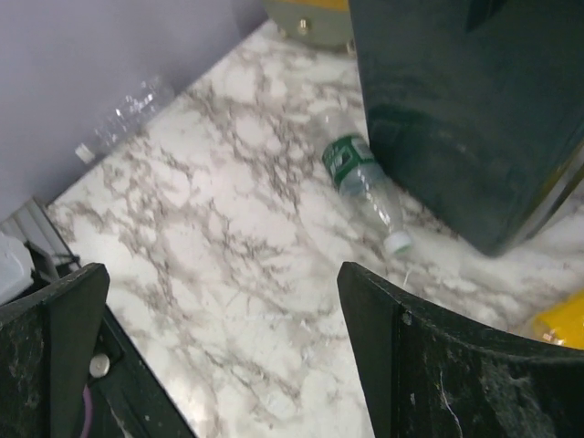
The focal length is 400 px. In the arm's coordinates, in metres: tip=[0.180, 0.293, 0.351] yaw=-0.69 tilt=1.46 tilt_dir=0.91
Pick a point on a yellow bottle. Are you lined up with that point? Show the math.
Yellow bottle: at (580, 324)
Spot straight below the gripper: (327, 404)
Offset right in the image ≈ 0.238 m
Offset up in the image ≈ 0.045 m
Image right, in the arm's axes = (cos(yaw), sin(yaw)) = (cos(-0.69), sin(-0.69)) = (0.771, -0.637)
Image up, in the arm's axes = (-sin(yaw), cos(yaw)) = (0.637, 0.771)
Move = offset right · image right + offset up · image up = 0.238 · (0.771, -0.637) + 0.045 · (0.637, 0.771) = (0.212, -0.117) m
New position = tip + move = (0.180, 0.293) + (0.212, -0.117) = (0.392, 0.176) m
Distance to move = √(0.212² + (-0.117)²) = 0.242 m
Lined up (within 0.02 m)? 0.242 ≥ 0.02, so no
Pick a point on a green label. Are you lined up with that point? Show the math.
Green label: at (347, 154)
Spot straight below the gripper: (327, 404)
Offset right in the image ≈ 0.072 m
Offset up in the image ≈ 0.279 m
Image right, in the arm's axes = (cos(yaw), sin(yaw)) = (cos(-0.69), sin(-0.69)) = (0.771, -0.637)
Image up, in the arm's axes = (-sin(yaw), cos(yaw)) = (0.637, 0.771)
Move = offset right · image right + offset up · image up = 0.072 · (0.771, -0.637) + 0.279 · (0.637, 0.771) = (0.233, 0.169) m
New position = tip + move = (0.180, 0.293) + (0.233, 0.169) = (0.413, 0.462) m
Distance to move = √(0.233² + 0.169²) = 0.288 m
Lined up (within 0.02 m)? 0.288 ≥ 0.02, so no
